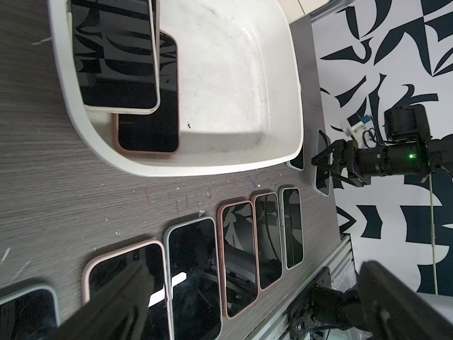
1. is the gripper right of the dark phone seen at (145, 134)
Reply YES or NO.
YES
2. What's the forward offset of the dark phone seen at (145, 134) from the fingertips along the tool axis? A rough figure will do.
17 centimetres
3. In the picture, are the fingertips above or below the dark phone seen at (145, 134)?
below
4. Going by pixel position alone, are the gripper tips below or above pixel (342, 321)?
above
